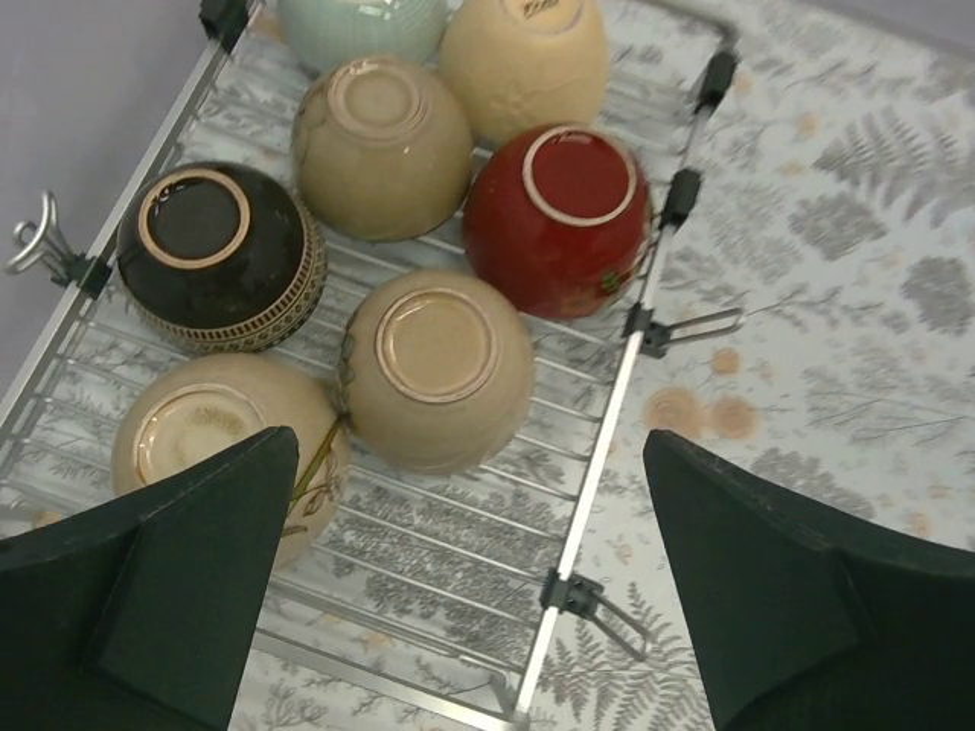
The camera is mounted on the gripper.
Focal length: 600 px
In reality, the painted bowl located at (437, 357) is 10 cm wide.
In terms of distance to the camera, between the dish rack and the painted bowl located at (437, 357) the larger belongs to the dish rack.
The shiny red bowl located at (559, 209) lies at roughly 30 cm from the camera.
